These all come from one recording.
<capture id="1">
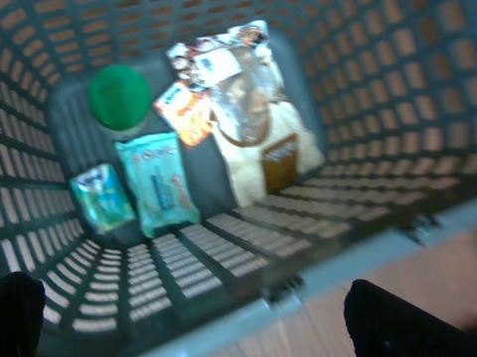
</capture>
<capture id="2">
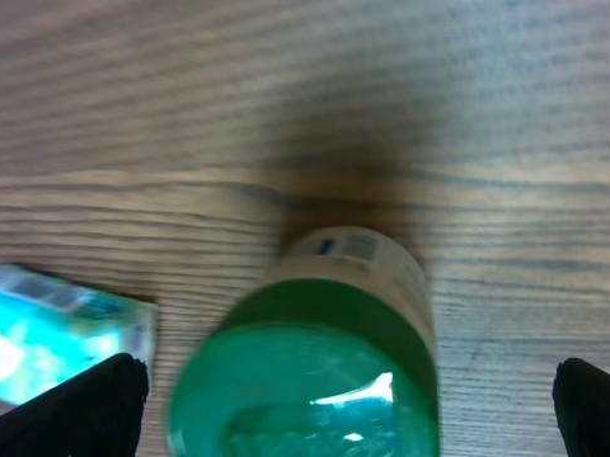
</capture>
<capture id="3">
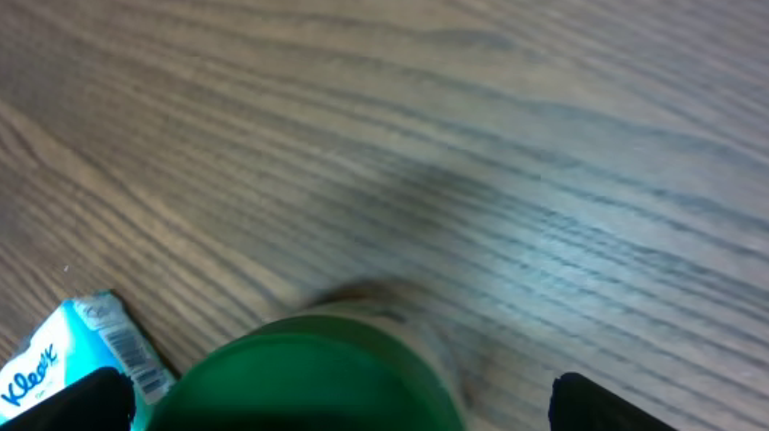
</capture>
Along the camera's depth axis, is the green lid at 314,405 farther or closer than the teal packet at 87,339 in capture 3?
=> closer
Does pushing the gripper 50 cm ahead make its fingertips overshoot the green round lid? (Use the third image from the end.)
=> yep
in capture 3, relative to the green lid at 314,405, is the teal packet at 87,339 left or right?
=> left
